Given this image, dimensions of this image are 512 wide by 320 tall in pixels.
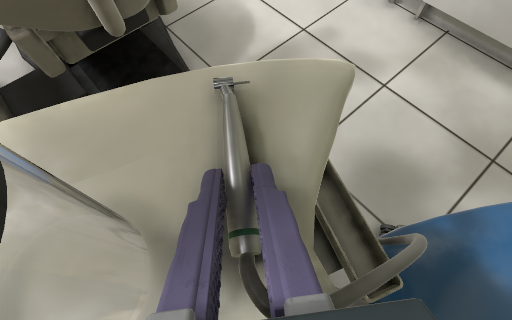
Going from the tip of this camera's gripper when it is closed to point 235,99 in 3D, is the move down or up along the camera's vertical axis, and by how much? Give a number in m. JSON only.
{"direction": "up", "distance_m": 0.054}

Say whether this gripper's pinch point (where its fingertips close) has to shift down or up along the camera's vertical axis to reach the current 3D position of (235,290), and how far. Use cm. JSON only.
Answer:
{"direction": "down", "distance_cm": 6.0}

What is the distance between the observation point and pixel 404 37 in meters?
1.209

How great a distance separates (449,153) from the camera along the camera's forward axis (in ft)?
3.133

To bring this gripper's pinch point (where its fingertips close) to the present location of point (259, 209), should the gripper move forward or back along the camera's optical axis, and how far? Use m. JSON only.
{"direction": "back", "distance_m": 0.050}

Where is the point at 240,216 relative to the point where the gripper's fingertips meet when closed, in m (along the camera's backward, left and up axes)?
(0.019, -0.002, -0.019)

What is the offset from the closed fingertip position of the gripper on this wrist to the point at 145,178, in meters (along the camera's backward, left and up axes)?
(-0.012, 0.062, -0.001)

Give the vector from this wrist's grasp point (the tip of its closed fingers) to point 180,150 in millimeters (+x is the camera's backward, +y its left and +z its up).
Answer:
(-21, 41, 18)

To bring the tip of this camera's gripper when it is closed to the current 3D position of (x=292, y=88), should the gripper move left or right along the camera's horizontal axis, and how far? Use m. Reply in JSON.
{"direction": "right", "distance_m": 0.039}

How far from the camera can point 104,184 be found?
179mm

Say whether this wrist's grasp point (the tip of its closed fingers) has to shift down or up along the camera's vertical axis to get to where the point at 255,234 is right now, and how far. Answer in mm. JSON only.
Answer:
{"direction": "down", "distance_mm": 28}

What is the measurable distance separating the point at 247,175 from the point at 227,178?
1.2cm

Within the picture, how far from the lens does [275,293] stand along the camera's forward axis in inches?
3.00

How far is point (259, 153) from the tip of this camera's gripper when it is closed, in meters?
0.028

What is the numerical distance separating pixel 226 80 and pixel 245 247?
116mm

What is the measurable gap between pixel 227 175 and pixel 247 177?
1.2 centimetres

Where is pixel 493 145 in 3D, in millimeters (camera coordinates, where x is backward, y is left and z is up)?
(-964, -838, 51)

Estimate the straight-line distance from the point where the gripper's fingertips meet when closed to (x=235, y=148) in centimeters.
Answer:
1.8

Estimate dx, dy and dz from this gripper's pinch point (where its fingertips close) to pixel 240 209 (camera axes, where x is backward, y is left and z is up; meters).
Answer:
(0.018, -0.002, -0.016)

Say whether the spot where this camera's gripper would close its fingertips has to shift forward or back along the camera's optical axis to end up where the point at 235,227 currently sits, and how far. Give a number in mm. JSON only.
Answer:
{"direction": "back", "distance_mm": 21}
